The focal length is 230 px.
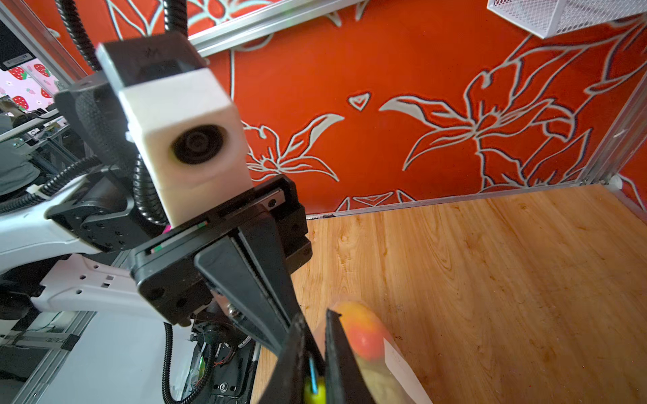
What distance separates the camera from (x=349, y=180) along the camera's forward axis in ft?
1.961

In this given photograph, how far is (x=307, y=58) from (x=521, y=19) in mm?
299

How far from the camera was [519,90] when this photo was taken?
41.6 centimetres

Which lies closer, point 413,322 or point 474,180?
point 413,322

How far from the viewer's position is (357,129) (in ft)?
1.627

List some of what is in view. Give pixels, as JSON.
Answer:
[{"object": "zipper", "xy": [312, 375]}]

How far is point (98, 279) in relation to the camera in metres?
0.318

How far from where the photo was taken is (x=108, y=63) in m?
0.068

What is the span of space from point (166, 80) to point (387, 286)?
1.553 ft

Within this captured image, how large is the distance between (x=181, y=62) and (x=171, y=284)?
0.100 m

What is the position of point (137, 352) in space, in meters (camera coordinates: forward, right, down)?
(0.502, -0.396, 0.328)

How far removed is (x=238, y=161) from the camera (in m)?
0.113

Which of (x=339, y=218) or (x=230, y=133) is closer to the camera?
(x=230, y=133)

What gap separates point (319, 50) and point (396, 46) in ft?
0.435

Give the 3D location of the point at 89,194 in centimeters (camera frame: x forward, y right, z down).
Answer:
(20.5, -20.5, 0.0)

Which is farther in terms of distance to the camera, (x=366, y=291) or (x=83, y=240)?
(x=366, y=291)

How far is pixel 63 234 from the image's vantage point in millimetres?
210

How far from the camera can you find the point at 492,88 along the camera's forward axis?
418mm
